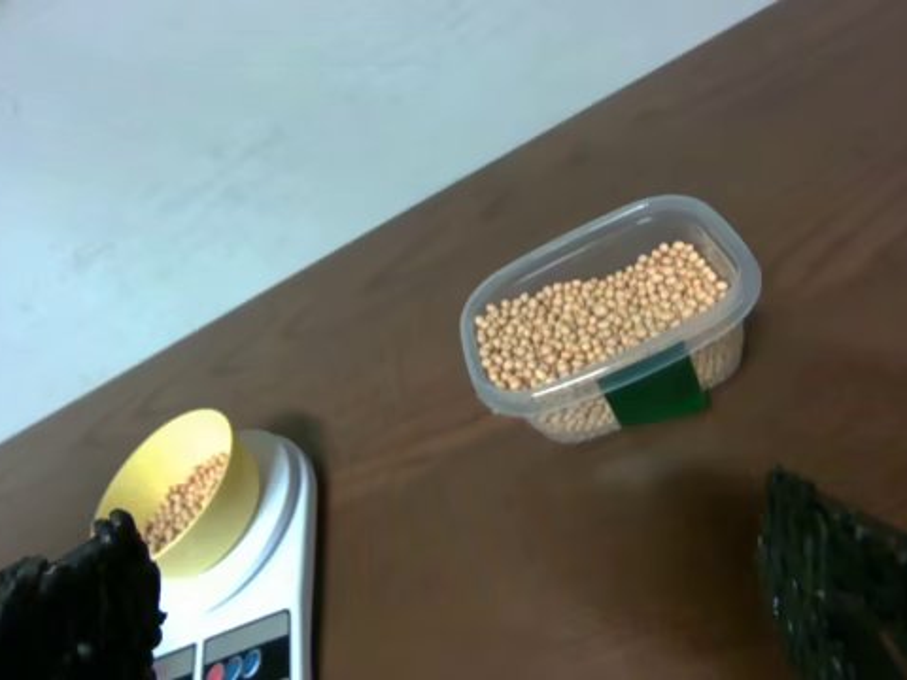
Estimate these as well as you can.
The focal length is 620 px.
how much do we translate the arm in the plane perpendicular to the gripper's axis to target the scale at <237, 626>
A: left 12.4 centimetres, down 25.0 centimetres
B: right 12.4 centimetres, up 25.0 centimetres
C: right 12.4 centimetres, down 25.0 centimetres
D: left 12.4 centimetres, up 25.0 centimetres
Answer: A: left 12.4 centimetres, down 25.0 centimetres
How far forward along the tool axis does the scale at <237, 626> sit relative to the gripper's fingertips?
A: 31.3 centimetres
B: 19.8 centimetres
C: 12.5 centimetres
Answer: B: 19.8 centimetres
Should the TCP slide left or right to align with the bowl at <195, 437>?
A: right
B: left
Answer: B: left
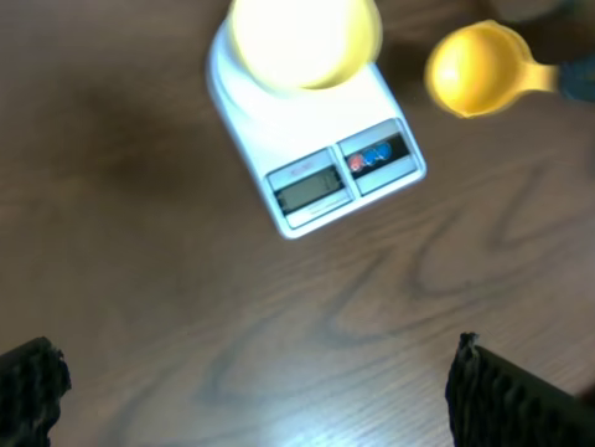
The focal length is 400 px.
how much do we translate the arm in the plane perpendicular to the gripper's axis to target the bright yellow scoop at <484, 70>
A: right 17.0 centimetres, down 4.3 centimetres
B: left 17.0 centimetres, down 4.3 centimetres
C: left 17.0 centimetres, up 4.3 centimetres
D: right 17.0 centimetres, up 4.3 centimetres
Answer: D: right 17.0 centimetres, up 4.3 centimetres
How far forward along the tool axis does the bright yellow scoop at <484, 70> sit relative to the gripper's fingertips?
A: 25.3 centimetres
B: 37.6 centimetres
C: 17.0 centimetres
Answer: A: 25.3 centimetres
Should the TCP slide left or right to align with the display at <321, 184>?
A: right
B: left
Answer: A: right
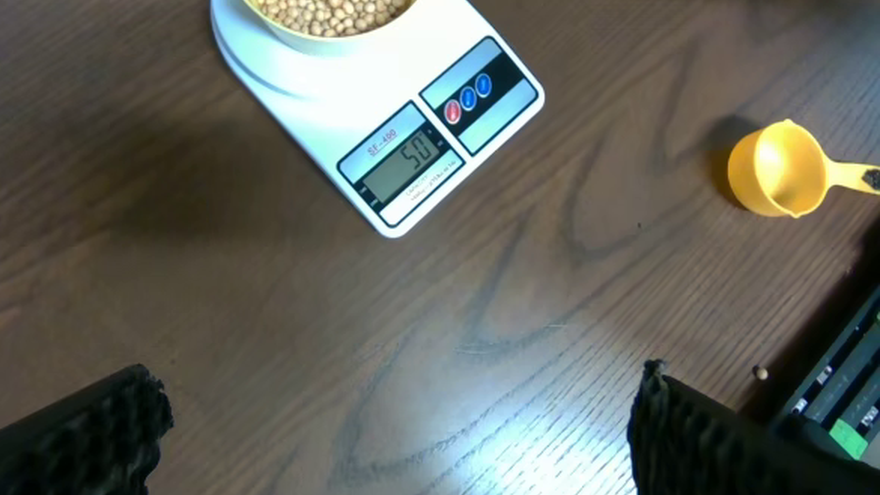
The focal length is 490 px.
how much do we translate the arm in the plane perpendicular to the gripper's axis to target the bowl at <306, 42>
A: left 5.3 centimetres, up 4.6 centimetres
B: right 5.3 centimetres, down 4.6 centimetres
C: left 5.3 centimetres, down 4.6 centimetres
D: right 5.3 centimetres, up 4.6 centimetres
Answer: A: left 5.3 centimetres, up 4.6 centimetres
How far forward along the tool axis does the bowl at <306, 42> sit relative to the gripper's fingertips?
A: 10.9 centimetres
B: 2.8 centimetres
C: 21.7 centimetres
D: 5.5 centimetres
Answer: C: 21.7 centimetres
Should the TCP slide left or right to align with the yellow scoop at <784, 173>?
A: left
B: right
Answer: B: right
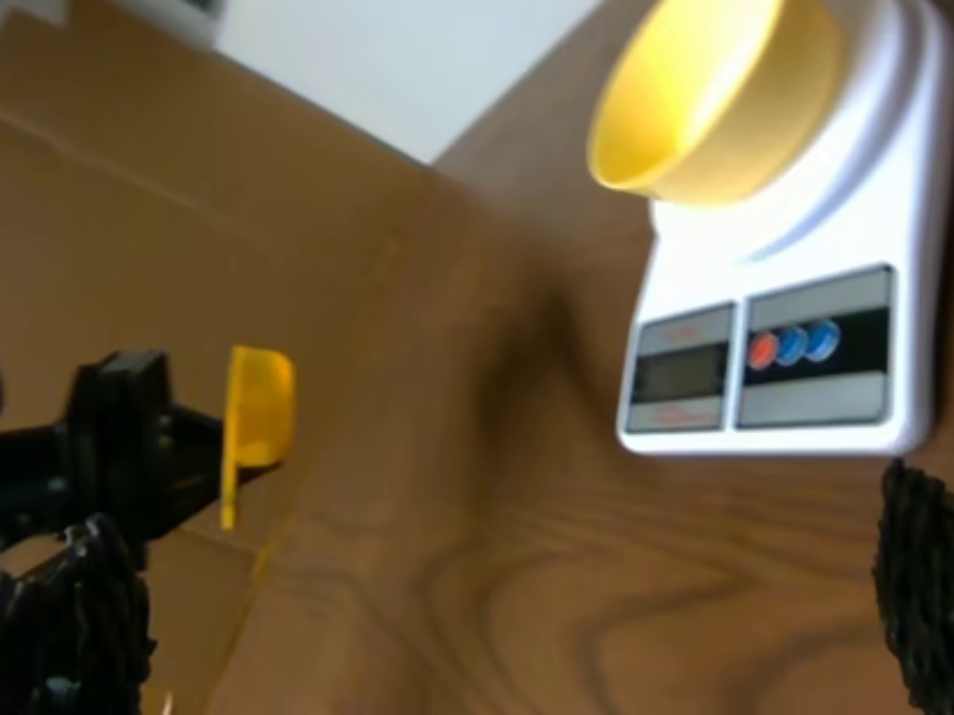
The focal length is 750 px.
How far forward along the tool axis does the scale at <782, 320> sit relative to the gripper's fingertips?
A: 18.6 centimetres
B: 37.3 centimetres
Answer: A: 18.6 centimetres
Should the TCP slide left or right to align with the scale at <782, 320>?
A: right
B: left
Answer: A: right
